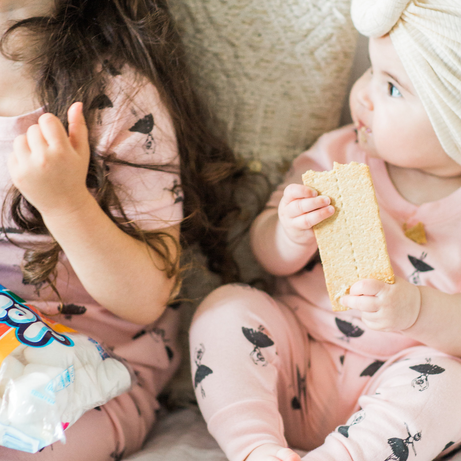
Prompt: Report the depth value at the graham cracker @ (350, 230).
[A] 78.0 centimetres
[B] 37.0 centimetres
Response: A

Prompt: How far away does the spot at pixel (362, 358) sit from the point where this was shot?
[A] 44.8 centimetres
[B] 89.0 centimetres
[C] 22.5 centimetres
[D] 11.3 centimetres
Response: B

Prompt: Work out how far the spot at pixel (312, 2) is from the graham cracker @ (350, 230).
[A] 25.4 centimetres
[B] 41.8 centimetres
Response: A

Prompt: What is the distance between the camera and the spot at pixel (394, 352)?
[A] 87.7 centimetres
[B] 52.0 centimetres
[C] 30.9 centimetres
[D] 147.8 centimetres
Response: A

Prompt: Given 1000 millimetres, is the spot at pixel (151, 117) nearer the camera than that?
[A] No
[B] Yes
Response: B

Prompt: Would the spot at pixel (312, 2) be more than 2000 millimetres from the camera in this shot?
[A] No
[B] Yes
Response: A

